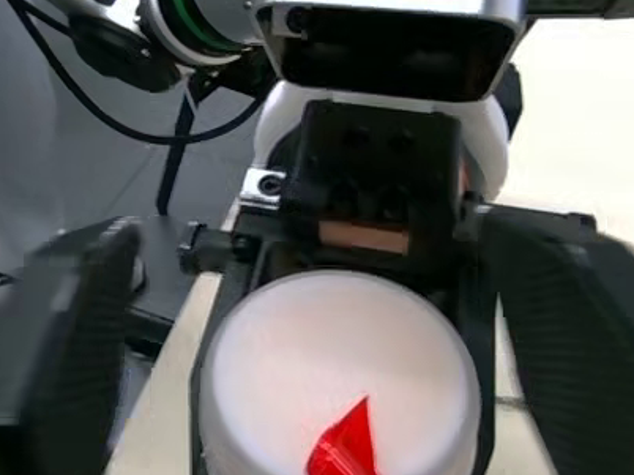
In this image, the depth of the spot at (125,261) is roughly 0.093 m.
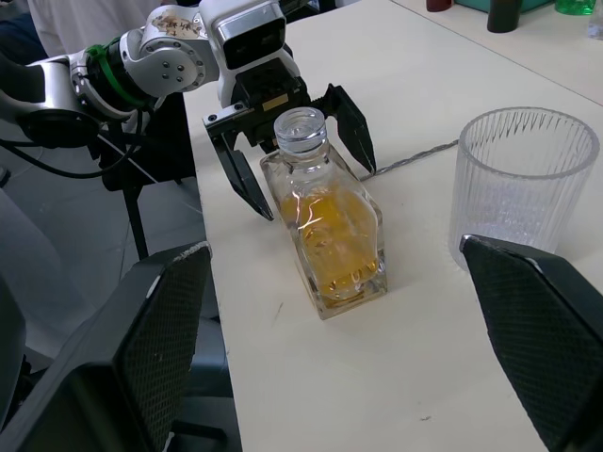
In this image, the depth of the spot at (383,160) is roughly 0.352 m.
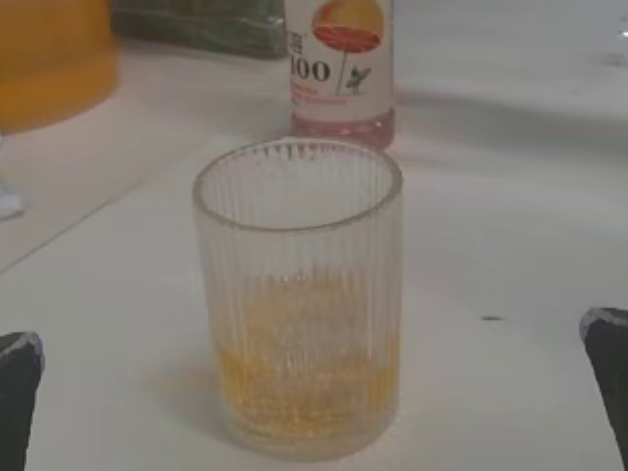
In this image, the depth of the spot at (266,66) is roughly 0.625 m.
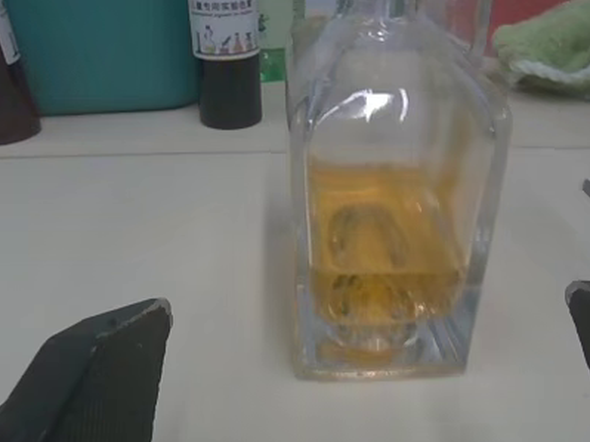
In this image, the depth of the spot at (70,300) is roughly 0.203 m.
